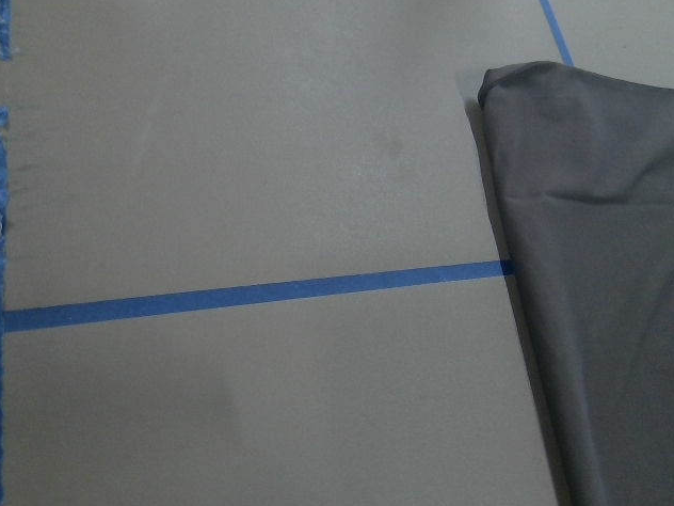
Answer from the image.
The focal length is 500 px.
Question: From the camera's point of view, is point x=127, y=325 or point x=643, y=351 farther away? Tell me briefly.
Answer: My answer is point x=643, y=351.

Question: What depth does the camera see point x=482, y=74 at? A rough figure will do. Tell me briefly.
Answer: Roughly 37 cm.

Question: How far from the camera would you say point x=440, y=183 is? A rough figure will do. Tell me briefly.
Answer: Depth: 32 cm.

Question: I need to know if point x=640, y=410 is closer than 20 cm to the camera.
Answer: no

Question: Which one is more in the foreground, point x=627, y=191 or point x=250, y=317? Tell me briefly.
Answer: It looks like point x=250, y=317 is nearer.

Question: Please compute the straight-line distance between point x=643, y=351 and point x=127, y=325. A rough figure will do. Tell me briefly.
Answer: Somewhere around 32 cm.

